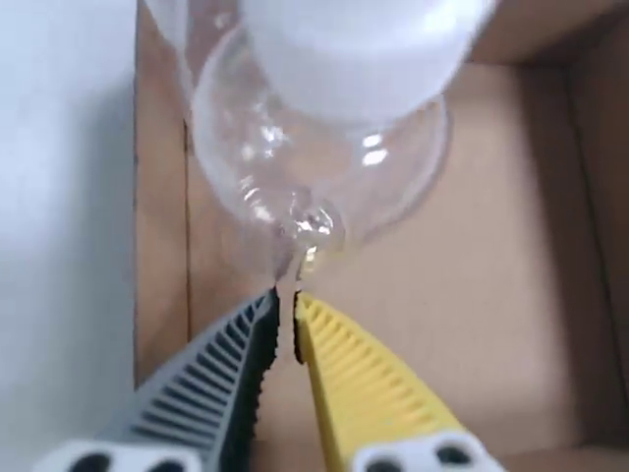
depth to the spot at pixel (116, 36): 16.6cm.
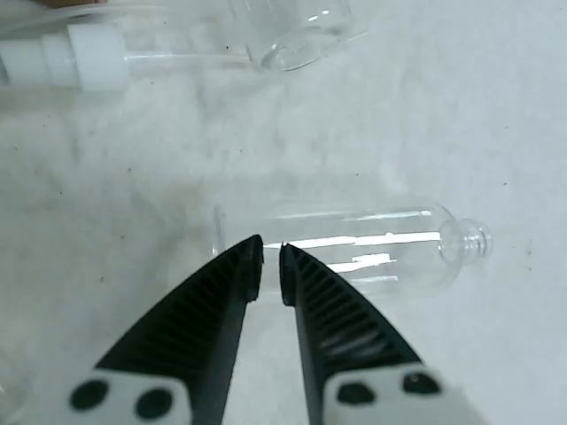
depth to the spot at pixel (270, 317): 17.5cm.
